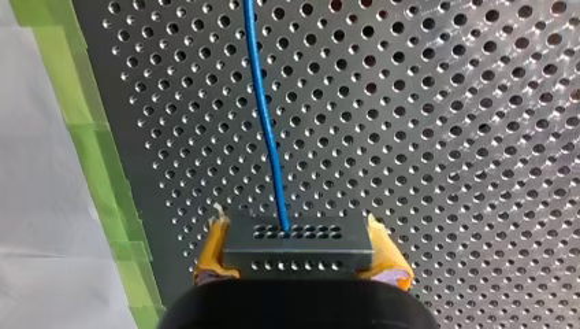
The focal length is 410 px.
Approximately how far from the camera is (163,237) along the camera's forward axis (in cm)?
40.8

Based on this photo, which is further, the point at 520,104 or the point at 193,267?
the point at 193,267

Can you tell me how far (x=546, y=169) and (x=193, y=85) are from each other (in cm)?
28.2

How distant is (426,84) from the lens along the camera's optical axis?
11.93 inches

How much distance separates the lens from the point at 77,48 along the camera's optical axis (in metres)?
0.32

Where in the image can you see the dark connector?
(297, 237)

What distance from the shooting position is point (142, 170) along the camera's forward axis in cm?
37.1

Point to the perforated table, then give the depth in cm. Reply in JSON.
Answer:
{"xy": [443, 137], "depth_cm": 31.8}

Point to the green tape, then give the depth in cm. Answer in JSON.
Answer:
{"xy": [103, 170], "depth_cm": 37.7}

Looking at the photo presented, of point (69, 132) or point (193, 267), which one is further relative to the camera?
point (193, 267)

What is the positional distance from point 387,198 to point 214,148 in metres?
0.15

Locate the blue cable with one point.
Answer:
[266, 124]

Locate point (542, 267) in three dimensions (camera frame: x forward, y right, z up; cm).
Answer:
(36.9, 22.3, -8.2)

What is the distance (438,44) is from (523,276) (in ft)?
0.74

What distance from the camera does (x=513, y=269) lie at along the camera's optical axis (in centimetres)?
37.0

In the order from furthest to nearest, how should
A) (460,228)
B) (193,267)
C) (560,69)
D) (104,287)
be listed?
(104,287)
(193,267)
(460,228)
(560,69)

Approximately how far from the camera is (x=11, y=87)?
0.35m

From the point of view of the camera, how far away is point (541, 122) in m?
0.30

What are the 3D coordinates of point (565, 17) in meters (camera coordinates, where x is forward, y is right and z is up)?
(0.266, 0.177, 0.103)

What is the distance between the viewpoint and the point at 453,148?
32.1 centimetres

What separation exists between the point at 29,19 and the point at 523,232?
0.43 meters
